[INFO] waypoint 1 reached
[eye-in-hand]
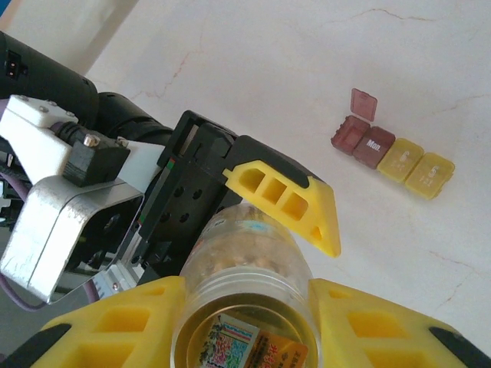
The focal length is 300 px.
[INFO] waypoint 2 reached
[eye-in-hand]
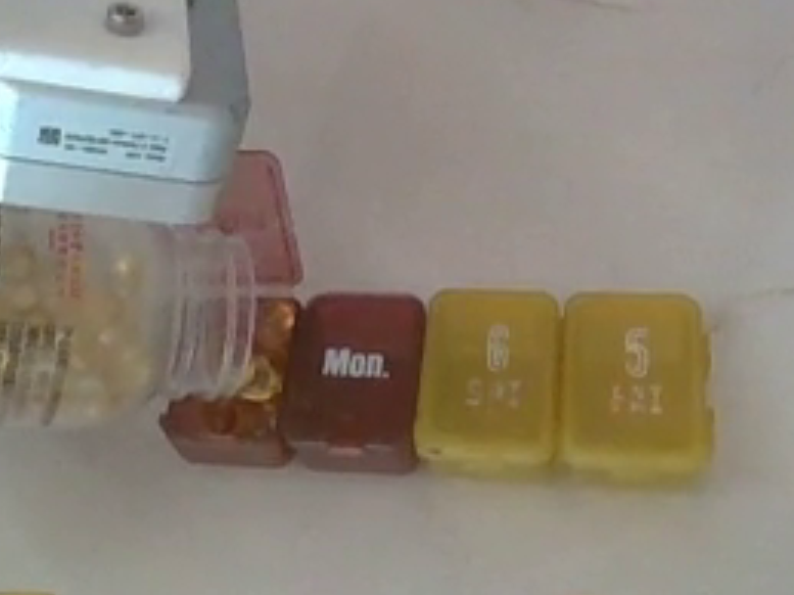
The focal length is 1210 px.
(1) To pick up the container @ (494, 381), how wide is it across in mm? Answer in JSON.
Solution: {"result_mm": 29}
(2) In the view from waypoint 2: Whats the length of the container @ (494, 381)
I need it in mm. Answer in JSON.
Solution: {"result_mm": 40}
